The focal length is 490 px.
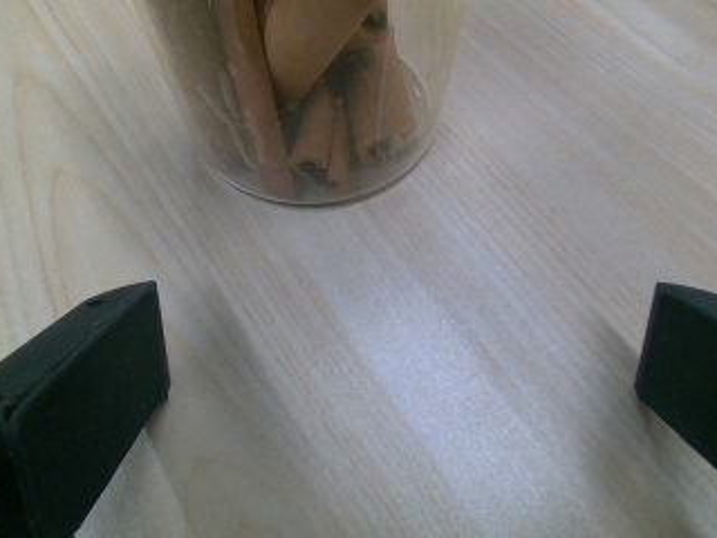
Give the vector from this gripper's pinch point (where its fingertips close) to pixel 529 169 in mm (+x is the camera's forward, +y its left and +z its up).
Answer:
(9, -34, 31)

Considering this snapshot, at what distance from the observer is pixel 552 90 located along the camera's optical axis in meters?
0.133

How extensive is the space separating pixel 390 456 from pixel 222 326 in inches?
1.70

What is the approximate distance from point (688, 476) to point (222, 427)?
87mm

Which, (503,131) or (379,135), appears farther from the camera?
(503,131)

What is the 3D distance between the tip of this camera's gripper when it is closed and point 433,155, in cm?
3.8

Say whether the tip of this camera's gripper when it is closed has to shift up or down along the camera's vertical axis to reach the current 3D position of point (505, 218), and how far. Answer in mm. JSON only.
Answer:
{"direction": "up", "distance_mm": 18}

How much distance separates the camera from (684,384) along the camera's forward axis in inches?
2.93

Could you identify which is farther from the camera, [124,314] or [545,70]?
[545,70]

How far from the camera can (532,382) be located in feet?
0.318

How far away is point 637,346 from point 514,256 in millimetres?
31

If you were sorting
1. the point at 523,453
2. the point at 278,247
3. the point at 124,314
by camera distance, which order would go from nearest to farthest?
the point at 124,314, the point at 523,453, the point at 278,247

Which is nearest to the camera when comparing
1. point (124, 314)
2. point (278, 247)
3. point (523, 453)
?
point (124, 314)

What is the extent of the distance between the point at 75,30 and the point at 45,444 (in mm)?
137

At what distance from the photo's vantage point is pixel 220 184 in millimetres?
119

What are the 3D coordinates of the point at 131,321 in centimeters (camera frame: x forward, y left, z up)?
(7.1, 3.3, -0.8)

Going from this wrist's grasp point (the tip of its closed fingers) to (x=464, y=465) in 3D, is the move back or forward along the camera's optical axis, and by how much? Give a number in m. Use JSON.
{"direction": "back", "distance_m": 0.022}

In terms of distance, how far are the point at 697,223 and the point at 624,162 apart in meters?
0.022

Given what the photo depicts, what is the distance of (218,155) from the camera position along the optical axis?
0.368ft

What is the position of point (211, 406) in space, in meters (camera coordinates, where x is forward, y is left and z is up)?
(0.095, 0.029, -0.027)

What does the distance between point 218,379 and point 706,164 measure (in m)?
0.128

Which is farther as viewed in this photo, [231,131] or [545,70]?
[545,70]

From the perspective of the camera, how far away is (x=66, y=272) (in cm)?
10.8

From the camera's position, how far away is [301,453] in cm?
9.1

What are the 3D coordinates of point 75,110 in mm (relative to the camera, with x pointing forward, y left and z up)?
(130, 76, 43)

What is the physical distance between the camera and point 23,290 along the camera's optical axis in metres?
0.106

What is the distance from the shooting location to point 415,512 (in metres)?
0.087
